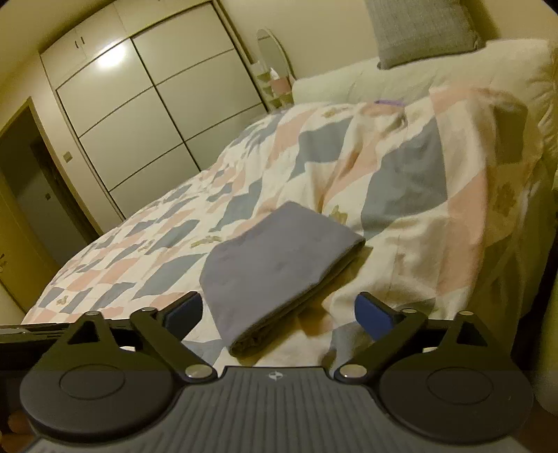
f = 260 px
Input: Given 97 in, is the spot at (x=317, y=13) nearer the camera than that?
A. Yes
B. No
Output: A
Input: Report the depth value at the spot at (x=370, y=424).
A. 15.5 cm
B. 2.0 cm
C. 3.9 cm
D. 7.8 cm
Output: C
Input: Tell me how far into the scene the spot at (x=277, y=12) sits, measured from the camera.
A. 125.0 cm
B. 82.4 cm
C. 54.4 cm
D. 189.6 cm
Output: A
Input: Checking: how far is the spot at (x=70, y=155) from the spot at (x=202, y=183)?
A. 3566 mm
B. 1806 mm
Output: B
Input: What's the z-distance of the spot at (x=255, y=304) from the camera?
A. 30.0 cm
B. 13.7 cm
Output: A
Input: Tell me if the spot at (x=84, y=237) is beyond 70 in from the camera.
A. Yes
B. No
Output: A
